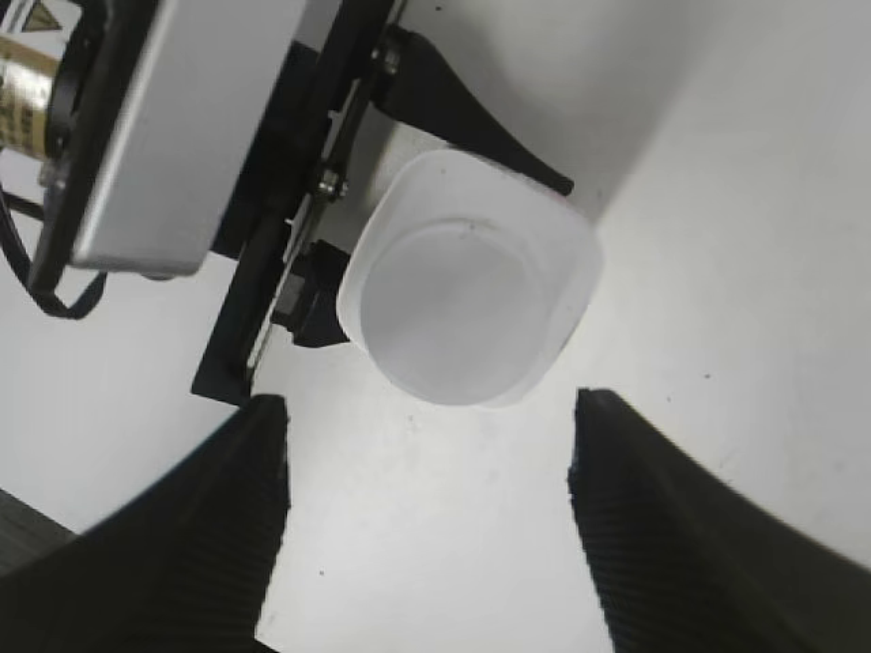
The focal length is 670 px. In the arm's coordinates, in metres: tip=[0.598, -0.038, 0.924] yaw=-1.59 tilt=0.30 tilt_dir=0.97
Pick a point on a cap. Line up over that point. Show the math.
Cap: pixel (449, 306)
Spot straight below the gripper: (450, 407)
Gap right in the image: about 0.000 m
Gap up in the image: about 0.021 m
Image right, in the arm's axes = (cos(yaw), sin(yaw)) = (cos(-1.59), sin(-1.59)) = (-0.019, -1.000)
Image up, in the arm's axes = (-sin(yaw), cos(yaw)) = (1.000, -0.019)
Move = gap right * image right + gap up * image up = 0.000 * (-0.019, -1.000) + 0.021 * (1.000, -0.019) = (0.021, 0.000) m
New position = tip + move = (0.598, -0.038) + (0.021, 0.000) = (0.619, -0.038) m
Distance to move = sqrt(0.021^2 + 0.000^2) = 0.021 m
Lined up before moving (within 0.02 m)? 0.021 >= 0.02, so no
